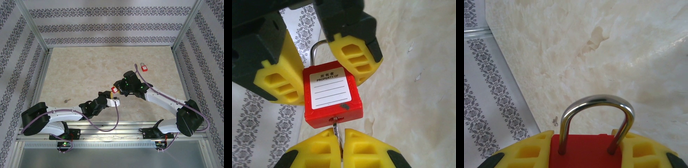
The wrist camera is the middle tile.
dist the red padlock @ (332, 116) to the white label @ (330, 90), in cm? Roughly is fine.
2
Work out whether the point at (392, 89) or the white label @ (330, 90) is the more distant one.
point at (392, 89)
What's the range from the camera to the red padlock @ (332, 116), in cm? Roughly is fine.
9
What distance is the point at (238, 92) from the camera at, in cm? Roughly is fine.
51
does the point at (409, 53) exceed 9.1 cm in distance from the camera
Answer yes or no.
Yes.
